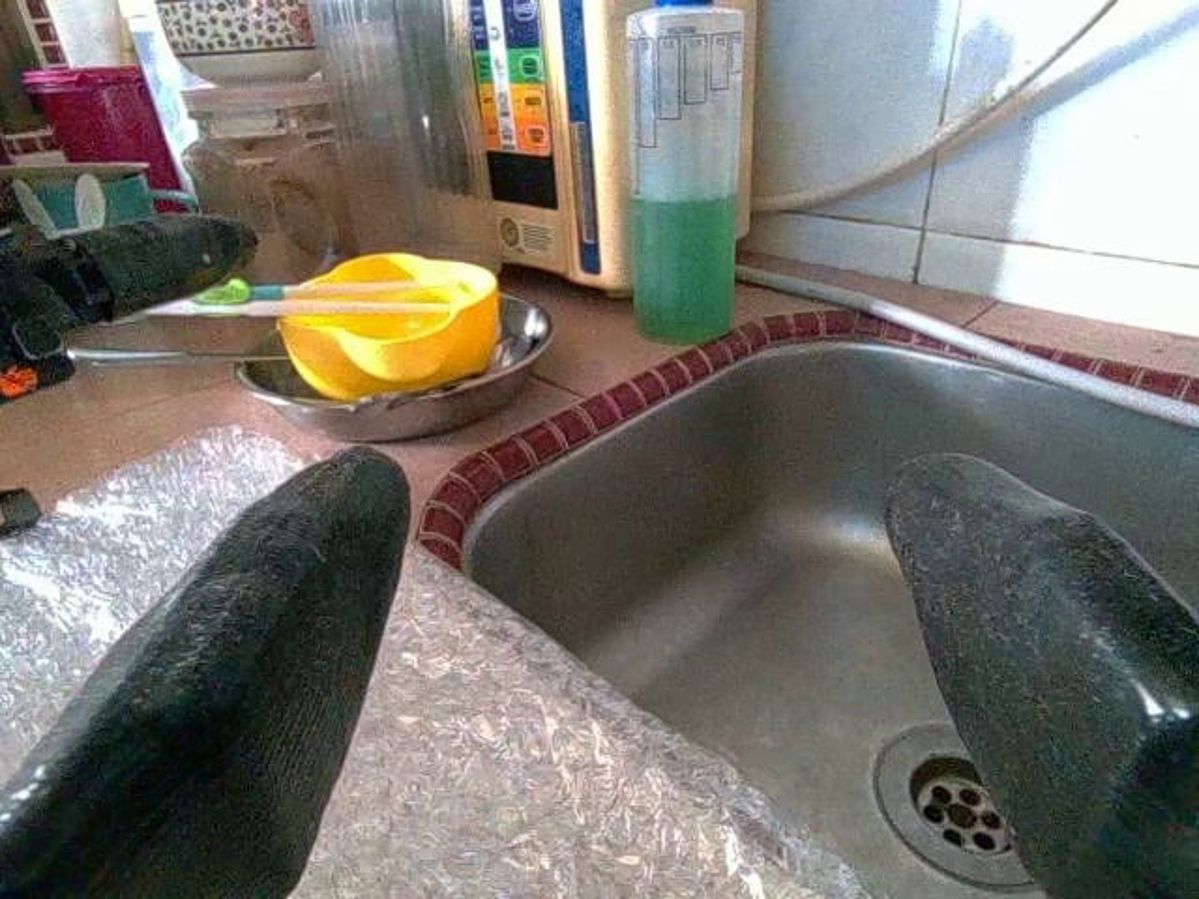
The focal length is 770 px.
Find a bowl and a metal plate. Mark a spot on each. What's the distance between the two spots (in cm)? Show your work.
Bowl: at (235, 42), depth ~ 46.1 cm
Metal plate: at (394, 416), depth ~ 34.4 cm
Gap across the image ~ 26.4 cm
Depth gap = 46.1 - 34.4 = 11.7 cm
Distance = sqrt(gap across the image**2 + depth gap**2) = sqrt(26.4**2 + 11.7**2) = 28.9 cm
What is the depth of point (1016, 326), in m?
0.443
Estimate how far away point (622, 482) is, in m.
0.402
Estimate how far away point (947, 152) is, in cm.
47.3
